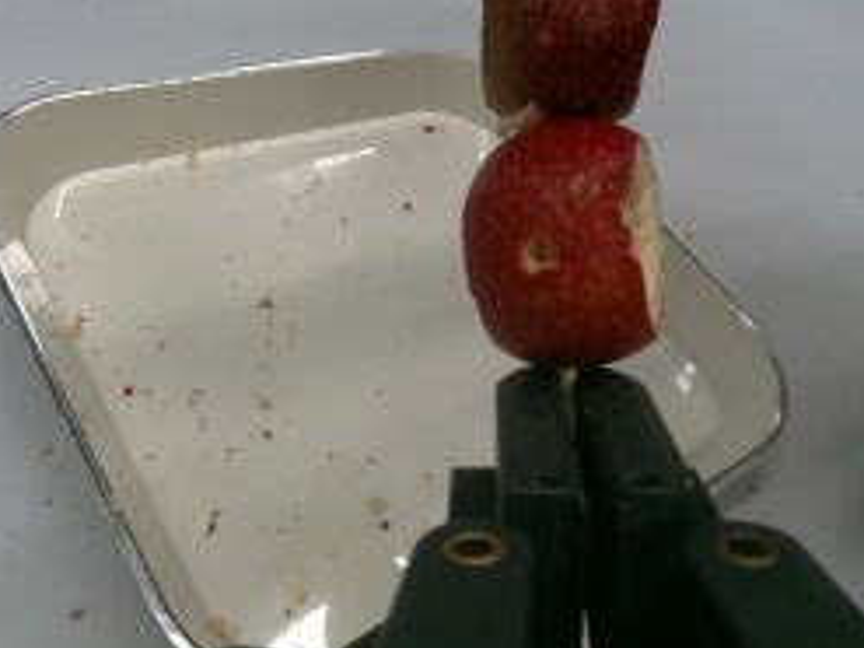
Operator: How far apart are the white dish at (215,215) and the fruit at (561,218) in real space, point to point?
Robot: Estimated: 124 mm.
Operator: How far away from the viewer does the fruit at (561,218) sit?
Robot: That's 87 mm.
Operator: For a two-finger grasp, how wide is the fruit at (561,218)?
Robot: Somewhere near 24 mm.
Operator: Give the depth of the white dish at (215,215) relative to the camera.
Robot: It's 184 mm away.
